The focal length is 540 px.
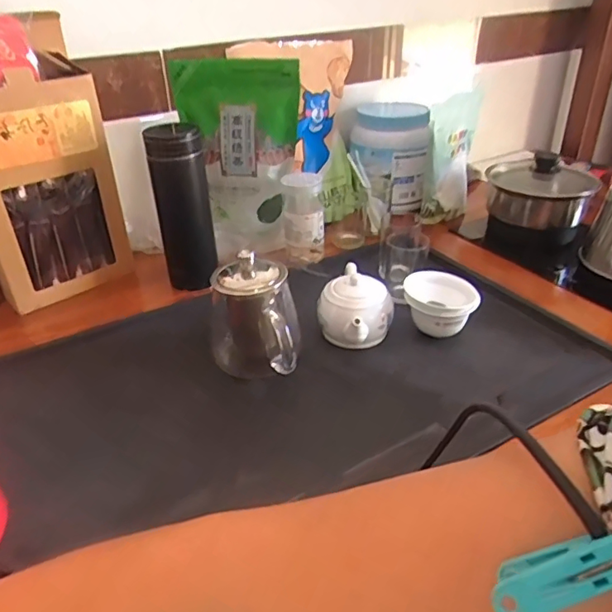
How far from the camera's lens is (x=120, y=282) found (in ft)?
2.246

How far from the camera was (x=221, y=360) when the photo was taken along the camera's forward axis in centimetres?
55.3

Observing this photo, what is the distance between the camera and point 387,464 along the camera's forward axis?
0.472 m

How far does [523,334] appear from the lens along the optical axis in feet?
1.848

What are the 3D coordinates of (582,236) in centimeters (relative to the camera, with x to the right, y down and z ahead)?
(33.7, -8.5, 65.6)

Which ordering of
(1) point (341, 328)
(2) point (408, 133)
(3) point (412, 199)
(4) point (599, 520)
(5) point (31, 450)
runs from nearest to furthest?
(4) point (599, 520) < (5) point (31, 450) < (1) point (341, 328) < (2) point (408, 133) < (3) point (412, 199)

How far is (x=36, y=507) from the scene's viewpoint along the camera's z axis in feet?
1.402

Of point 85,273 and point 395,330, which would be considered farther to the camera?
point 85,273

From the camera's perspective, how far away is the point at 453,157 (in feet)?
2.103

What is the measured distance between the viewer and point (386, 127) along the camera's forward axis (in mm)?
657

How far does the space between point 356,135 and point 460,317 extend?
292 mm

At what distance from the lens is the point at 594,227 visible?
646 mm

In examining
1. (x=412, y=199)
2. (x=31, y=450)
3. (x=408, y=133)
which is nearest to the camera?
(x=31, y=450)

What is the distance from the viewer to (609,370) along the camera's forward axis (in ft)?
1.746

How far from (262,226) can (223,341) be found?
0.614ft

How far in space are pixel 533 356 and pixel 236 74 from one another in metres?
0.444

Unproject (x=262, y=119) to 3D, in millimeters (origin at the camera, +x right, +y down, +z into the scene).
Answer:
(-51, -217, 627)

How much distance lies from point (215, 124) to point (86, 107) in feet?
0.467

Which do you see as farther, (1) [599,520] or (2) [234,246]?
(2) [234,246]

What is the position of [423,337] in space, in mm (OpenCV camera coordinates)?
(125, 33, 577)

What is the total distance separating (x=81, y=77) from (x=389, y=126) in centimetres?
35.0

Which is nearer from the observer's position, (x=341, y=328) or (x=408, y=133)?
(x=341, y=328)

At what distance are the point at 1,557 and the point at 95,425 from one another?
13.2 centimetres
